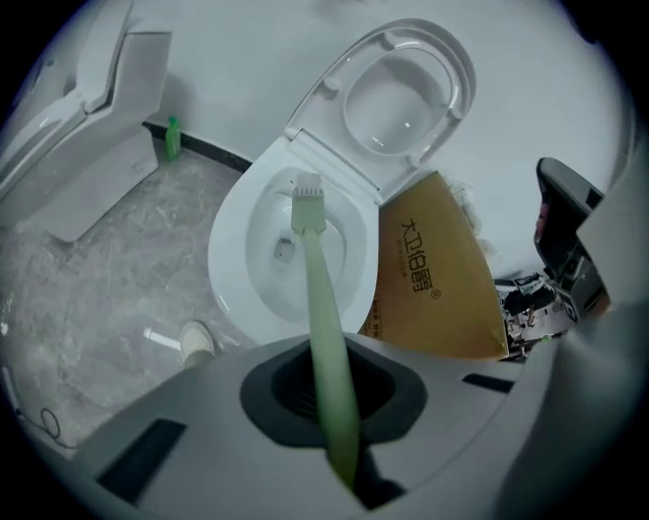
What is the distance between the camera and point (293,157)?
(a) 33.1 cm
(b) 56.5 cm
(a)
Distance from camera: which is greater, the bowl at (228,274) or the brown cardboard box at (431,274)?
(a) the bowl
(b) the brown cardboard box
(b)
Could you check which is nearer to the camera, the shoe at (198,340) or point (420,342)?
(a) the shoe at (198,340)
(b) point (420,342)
(a)
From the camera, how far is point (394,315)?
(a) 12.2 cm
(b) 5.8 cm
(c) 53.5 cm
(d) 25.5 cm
(c)
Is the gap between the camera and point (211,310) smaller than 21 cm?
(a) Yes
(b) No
(b)
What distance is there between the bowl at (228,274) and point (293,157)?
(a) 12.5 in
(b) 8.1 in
(a)
